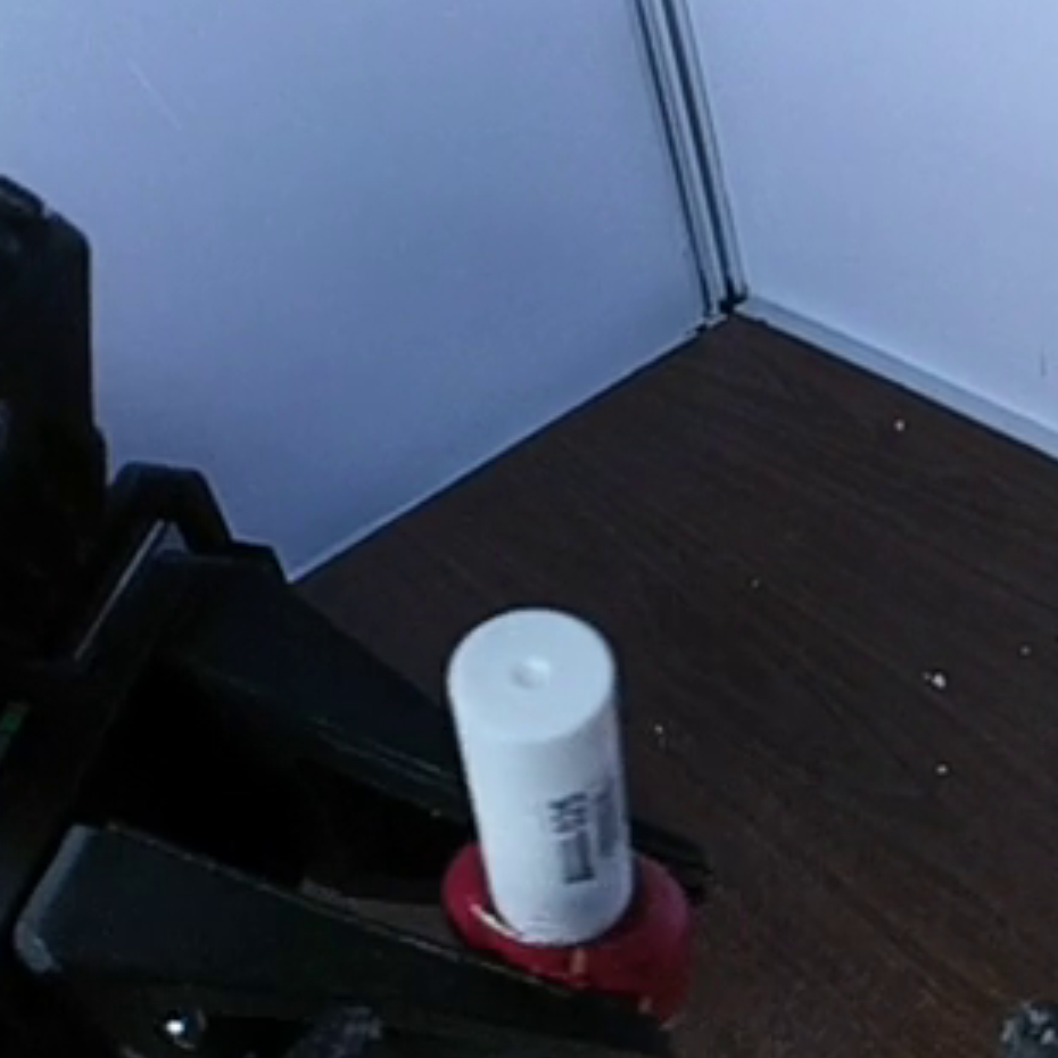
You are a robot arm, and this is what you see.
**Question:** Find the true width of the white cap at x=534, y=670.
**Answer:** Probably around 1.5 centimetres.

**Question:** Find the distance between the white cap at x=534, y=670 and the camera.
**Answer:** Somewhere near 10.2 centimetres.

